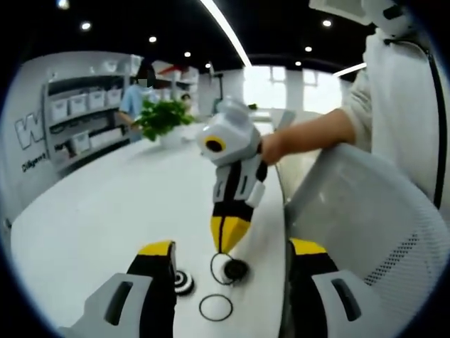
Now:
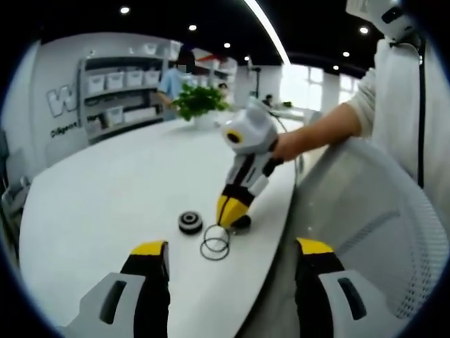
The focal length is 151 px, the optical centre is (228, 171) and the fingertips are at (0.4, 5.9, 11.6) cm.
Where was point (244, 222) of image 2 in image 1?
[240, 271]
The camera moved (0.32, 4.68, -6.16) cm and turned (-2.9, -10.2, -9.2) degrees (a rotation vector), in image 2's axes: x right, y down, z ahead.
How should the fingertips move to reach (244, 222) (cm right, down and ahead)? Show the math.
Same point in image 1: (240, 271)
Lens distortion: too large to triangulate
Depth by eye ≈ 23.9 cm
Right of the camera ≈ 2.6 cm
Down from the camera ≈ 8.4 cm
Offset = (right, down, depth) - fingertips = (2.6, 8.4, 23.9) - (0.4, 5.9, 11.6) = (2.2, 2.5, 12.3) cm
If I closed now, would that point be between the fingertips? no
